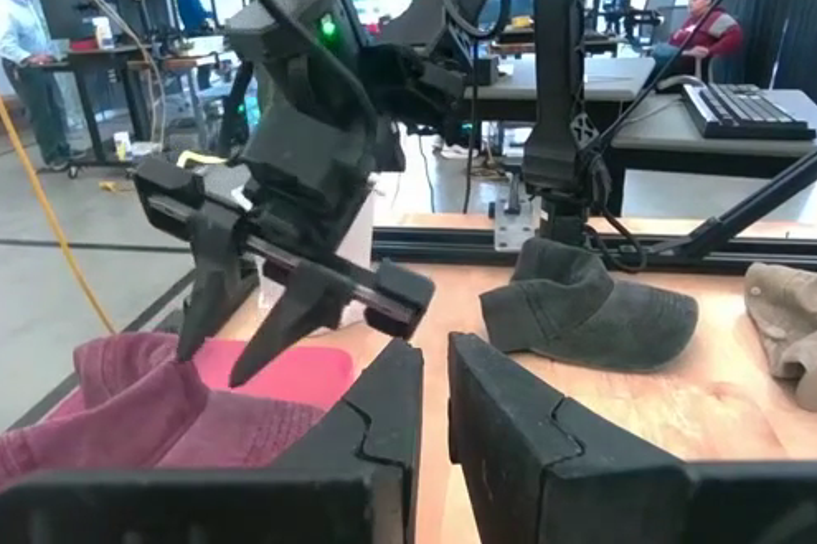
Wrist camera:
### Mirror this picture across its vertical midline: is the grey hat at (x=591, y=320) now left or right of centre?
Left.

### Drag the grey hat horizontally toward the nearest side edge of the frame. Which of its sides is at the back, left or right?
Left.

